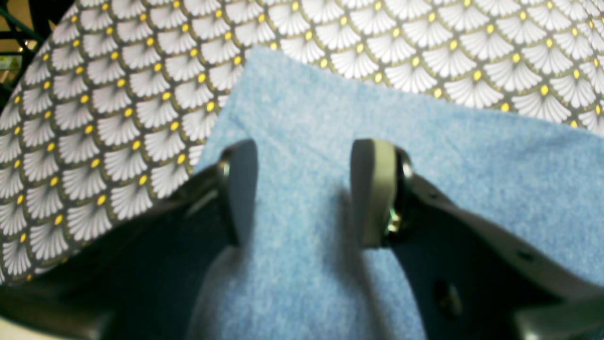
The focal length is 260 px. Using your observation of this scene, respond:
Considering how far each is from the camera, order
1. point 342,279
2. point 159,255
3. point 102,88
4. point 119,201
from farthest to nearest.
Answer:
point 102,88, point 119,201, point 342,279, point 159,255

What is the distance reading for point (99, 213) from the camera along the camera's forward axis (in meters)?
0.16

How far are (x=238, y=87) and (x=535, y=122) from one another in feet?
0.61

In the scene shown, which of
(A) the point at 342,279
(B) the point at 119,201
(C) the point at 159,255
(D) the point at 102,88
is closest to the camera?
(C) the point at 159,255

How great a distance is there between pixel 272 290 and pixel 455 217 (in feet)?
0.33

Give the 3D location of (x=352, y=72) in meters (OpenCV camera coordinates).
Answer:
(0.031, -0.068, 0.174)

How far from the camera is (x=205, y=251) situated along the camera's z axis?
0.08 metres

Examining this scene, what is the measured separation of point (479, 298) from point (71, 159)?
23.3 centimetres

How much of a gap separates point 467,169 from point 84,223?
9.14 inches

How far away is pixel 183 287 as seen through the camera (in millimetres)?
72

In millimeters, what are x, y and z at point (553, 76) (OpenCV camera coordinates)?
(155, -61, 159)

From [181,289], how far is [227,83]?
145 mm

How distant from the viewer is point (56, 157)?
0.571ft

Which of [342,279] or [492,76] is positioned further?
[492,76]

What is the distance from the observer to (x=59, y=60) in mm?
198

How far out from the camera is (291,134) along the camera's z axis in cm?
16.3

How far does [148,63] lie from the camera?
19.1 centimetres

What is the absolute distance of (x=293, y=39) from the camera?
0.611 ft

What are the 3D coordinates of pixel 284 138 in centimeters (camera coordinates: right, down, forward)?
(-1.4, -2.2, 16.3)

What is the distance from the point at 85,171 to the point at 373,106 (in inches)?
7.65

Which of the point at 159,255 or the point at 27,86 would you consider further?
the point at 27,86

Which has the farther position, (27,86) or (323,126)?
(27,86)

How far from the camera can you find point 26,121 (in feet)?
0.60
